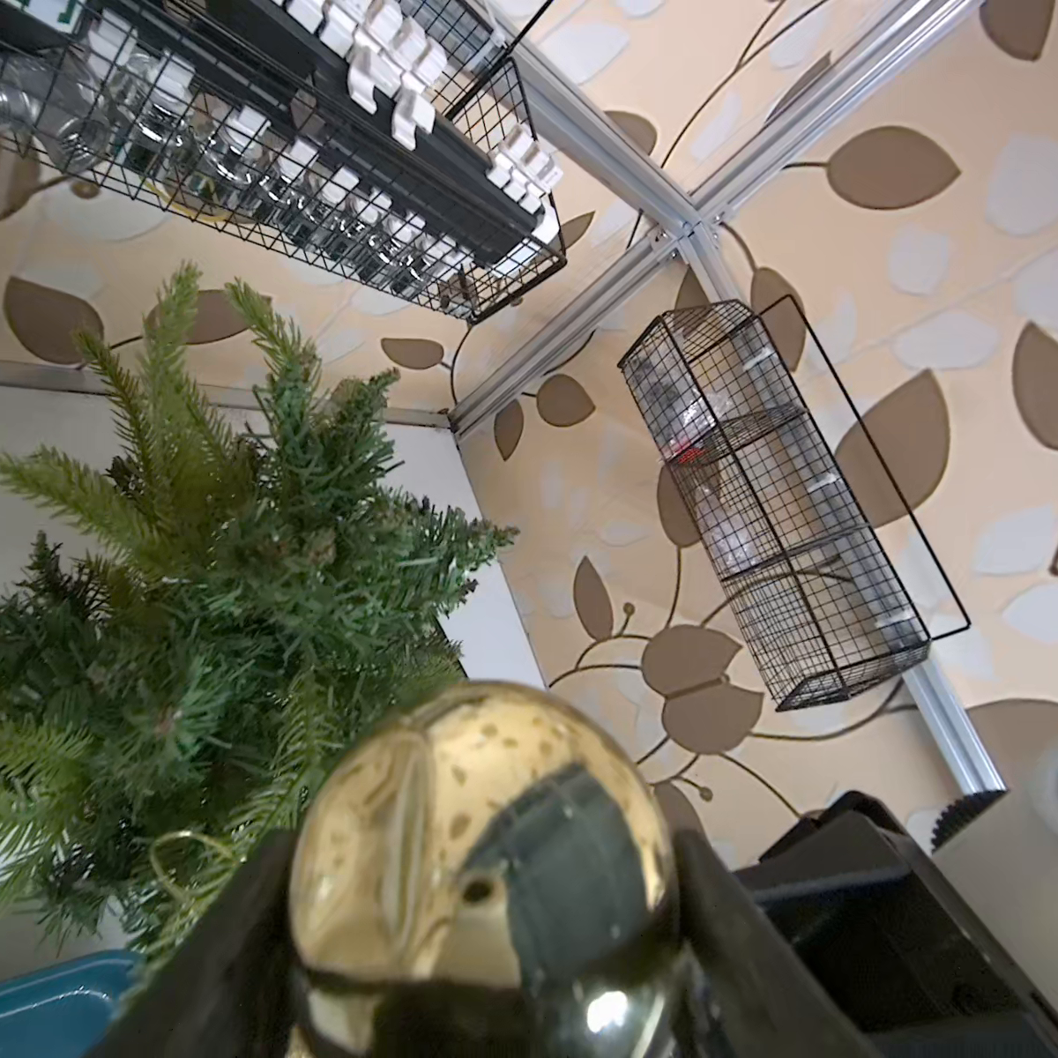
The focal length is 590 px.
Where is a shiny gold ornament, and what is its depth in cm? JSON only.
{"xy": [482, 868], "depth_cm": 6.6}
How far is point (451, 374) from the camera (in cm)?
83.0
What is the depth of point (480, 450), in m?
0.94
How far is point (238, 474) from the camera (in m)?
0.23
